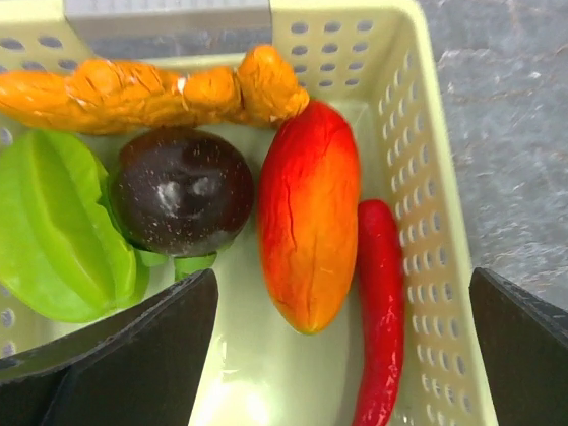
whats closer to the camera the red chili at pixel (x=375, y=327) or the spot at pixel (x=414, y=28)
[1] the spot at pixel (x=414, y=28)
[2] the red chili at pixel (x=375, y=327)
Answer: [1] the spot at pixel (x=414, y=28)
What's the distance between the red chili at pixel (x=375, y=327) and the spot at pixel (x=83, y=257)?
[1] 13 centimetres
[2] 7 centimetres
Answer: [1] 13 centimetres
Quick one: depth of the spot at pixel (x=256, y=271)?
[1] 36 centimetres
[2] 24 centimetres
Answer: [2] 24 centimetres
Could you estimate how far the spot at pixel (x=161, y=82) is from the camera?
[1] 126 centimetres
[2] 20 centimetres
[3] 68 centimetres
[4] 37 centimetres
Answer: [2] 20 centimetres
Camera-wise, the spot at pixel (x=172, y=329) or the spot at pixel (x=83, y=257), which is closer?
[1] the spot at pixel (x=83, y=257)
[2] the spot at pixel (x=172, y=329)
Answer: [2] the spot at pixel (x=172, y=329)
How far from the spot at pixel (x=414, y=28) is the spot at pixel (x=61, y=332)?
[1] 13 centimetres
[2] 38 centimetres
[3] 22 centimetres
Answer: [3] 22 centimetres
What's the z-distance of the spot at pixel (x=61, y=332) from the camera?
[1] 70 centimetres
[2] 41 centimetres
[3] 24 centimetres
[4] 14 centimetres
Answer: [3] 24 centimetres
